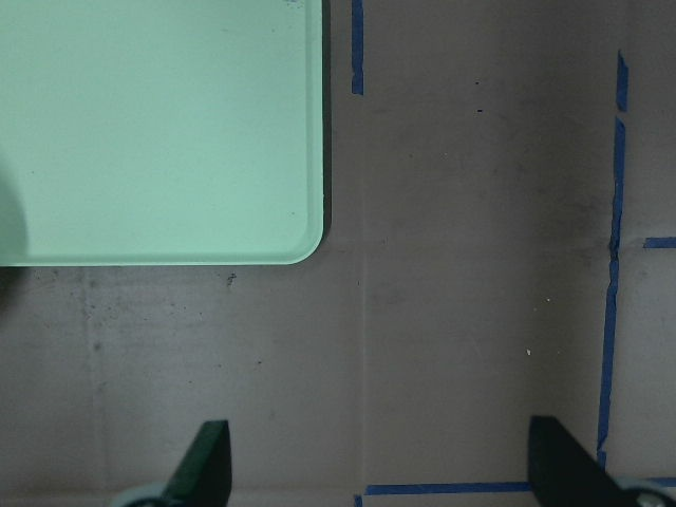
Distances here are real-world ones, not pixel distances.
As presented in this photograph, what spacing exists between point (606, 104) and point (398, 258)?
0.760 feet

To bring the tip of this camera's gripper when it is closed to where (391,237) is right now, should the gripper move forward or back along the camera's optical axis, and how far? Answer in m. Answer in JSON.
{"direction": "forward", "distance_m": 0.283}

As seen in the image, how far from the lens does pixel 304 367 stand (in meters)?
0.45

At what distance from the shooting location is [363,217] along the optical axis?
439mm

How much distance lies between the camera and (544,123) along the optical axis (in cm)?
43.6

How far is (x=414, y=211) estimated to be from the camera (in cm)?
44.0

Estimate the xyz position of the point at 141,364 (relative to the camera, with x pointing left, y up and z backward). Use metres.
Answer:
(0.187, -0.106, -0.449)

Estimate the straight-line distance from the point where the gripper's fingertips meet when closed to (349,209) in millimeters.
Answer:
295

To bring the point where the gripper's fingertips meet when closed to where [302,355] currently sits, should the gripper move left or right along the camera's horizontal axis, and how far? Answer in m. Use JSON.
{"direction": "left", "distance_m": 0.050}

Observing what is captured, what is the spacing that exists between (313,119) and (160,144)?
0.14m

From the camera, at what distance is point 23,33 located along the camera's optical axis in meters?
0.41

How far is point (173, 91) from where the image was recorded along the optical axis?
1.380 ft

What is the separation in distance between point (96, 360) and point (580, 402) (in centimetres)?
45.6

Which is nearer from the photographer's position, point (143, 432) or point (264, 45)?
point (264, 45)

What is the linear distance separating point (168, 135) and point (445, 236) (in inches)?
10.24

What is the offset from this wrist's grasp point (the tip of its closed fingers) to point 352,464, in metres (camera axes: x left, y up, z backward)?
(0.003, -0.144, -0.306)

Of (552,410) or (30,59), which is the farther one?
(552,410)

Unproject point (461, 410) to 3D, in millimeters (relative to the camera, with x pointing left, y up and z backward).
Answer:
(-111, -152, -463)

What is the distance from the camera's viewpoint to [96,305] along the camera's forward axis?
1.448ft

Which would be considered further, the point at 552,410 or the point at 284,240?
the point at 552,410

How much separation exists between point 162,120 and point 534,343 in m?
0.39

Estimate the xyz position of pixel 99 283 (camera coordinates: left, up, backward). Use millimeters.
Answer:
(220, -30, -439)

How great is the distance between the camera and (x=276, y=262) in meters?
0.44

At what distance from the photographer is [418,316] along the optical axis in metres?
0.45

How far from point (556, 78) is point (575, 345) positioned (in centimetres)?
24.6
